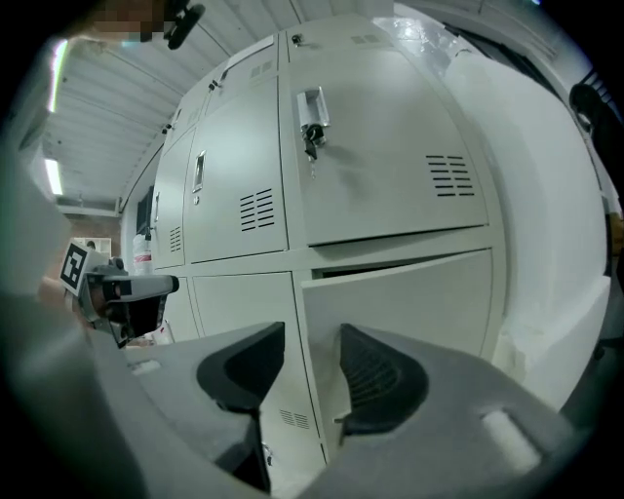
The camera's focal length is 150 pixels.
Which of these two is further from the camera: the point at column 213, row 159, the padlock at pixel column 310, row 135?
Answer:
It's the point at column 213, row 159.
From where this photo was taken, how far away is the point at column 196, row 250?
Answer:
The camera is 28.2 centimetres from the point at column 196, row 250.
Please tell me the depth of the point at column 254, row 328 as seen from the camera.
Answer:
Somewhere near 9.5 centimetres.
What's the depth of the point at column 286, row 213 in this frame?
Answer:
I'd say 21.5 centimetres.
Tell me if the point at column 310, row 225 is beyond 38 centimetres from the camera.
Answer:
nope
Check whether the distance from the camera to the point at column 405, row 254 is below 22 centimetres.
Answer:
yep
